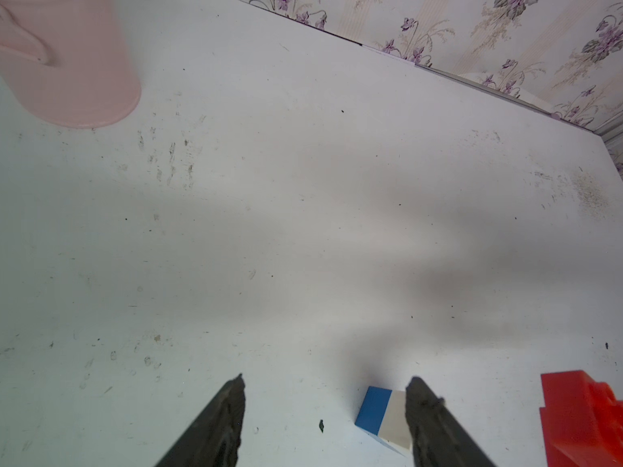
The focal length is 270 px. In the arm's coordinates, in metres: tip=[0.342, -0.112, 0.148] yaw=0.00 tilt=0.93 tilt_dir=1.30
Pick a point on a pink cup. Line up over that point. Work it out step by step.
Pink cup: pixel (52, 44)
Spot straight below the gripper: (267, 377)
Offset right in the picture ≈ -0.167 m
Offset up in the picture ≈ 0.188 m
Picture right, in the arm's axes = (cos(yaw), sin(yaw)) = (cos(0.00), sin(0.00)) = (1.000, 0.000)
Picture up, in the arm's axes = (-sin(yaw), cos(yaw)) = (0.000, 1.000)
Move = offset right × picture right + offset up × picture up = -0.167 × (1.000, 0.000) + 0.188 × (0.000, 1.000) = (-0.167, 0.188) m
New position = tip + move = (0.342, -0.112) + (-0.167, 0.188) = (0.175, 0.076) m
Distance to move = √((-0.167)² + 0.188²) = 0.251 m
Lined up to begin with (within 0.02 m)? 0.251 ≥ 0.02, so no
